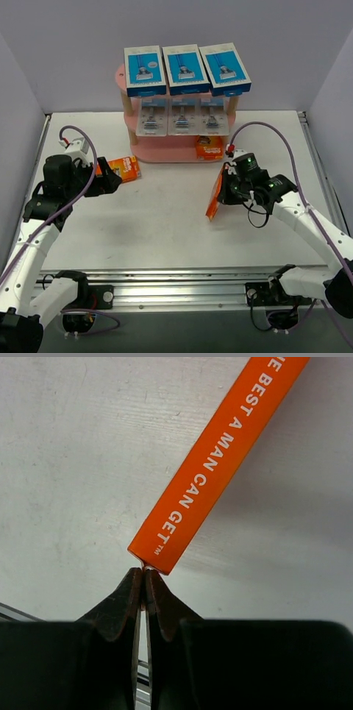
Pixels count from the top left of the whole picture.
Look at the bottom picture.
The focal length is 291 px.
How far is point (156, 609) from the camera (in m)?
0.088
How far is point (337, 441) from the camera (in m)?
0.227
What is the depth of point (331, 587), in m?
0.251
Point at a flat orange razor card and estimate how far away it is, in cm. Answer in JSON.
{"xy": [215, 467], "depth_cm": 13.7}
